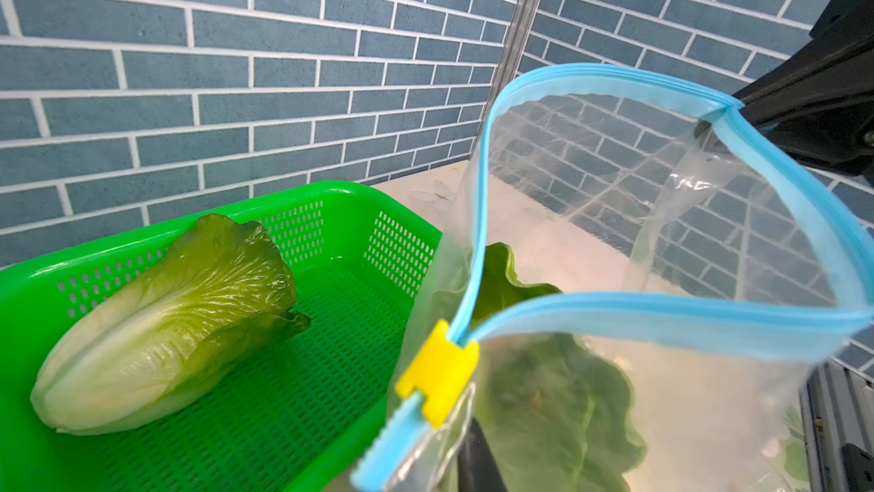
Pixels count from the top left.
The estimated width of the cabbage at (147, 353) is 10cm.
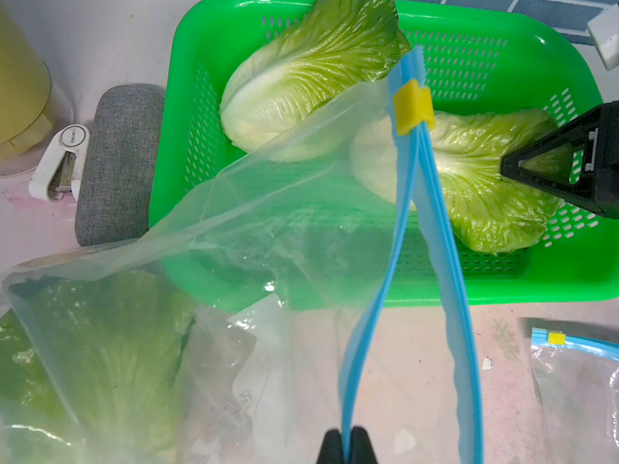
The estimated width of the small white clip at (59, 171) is 4cm.
